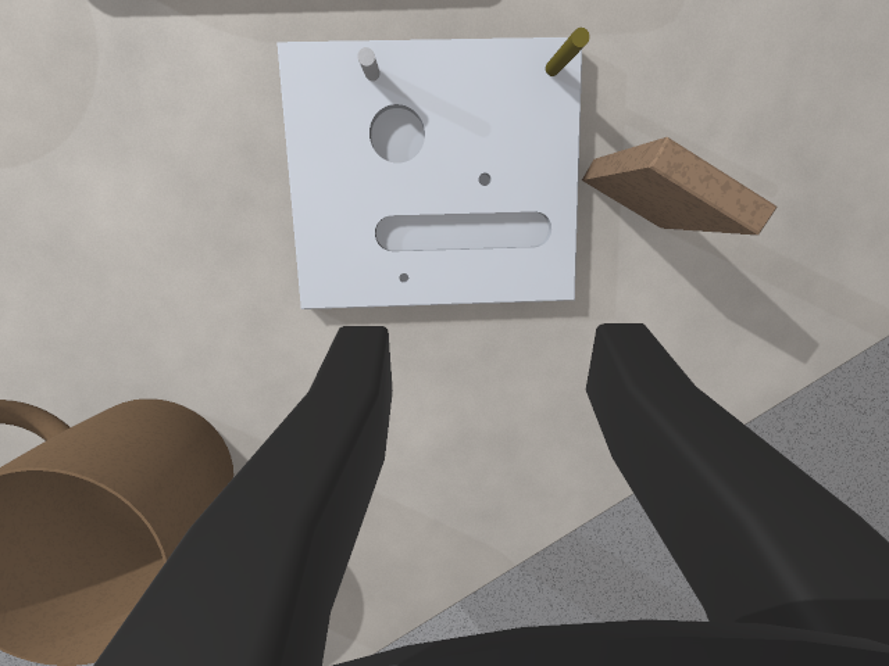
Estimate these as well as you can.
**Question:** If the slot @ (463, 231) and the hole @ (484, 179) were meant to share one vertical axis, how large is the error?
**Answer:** approx. 2.3 centimetres

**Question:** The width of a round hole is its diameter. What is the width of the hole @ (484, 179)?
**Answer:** approx. 0.5 centimetres

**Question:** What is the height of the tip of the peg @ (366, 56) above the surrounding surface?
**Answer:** approx. 2.3 centimetres

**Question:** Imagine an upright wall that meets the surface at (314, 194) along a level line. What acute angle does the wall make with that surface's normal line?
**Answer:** approx. 0 deg

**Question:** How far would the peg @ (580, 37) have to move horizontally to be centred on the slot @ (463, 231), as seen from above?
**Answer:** approx. 7.3 centimetres

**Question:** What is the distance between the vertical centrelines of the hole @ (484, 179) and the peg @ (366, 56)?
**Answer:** approx. 6.1 centimetres

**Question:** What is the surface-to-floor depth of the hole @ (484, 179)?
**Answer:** approx. 0.6 centimetres

